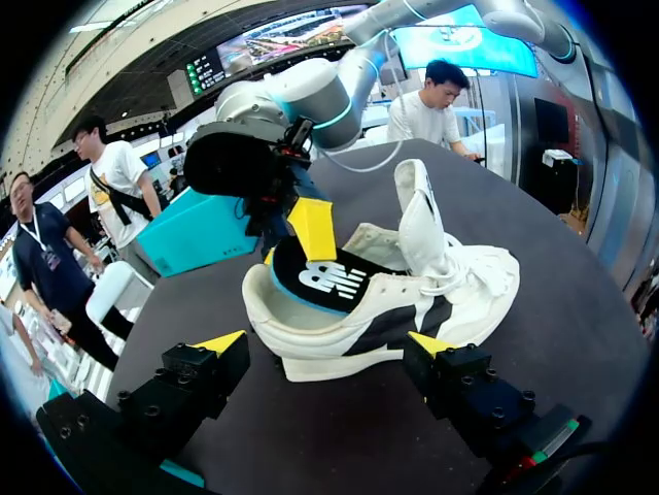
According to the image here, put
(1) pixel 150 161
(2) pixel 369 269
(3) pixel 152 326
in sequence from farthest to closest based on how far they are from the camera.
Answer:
1. (1) pixel 150 161
2. (3) pixel 152 326
3. (2) pixel 369 269

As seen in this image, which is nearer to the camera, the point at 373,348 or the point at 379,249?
the point at 373,348

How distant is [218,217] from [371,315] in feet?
1.146

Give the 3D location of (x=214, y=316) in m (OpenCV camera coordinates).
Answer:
(-0.184, 0.104, 0.312)

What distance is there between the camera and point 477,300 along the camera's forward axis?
0.156m

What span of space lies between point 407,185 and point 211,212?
0.358 m

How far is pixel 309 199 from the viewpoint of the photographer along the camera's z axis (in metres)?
0.140

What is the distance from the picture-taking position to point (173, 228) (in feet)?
1.246

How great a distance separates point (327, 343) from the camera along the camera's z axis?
0.506ft

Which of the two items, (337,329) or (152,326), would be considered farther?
(152,326)

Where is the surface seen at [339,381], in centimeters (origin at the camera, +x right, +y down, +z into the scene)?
(1.2, 13.0, 19.4)

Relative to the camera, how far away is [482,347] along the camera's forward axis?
0.168m

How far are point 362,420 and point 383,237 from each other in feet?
0.551

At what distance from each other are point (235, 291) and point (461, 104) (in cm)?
402.1

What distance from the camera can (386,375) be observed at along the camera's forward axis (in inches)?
7.25

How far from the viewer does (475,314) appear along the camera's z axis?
155 mm

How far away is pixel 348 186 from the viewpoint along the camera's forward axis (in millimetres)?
569

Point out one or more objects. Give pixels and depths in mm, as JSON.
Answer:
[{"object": "shoe", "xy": [412, 300], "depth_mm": 148}]
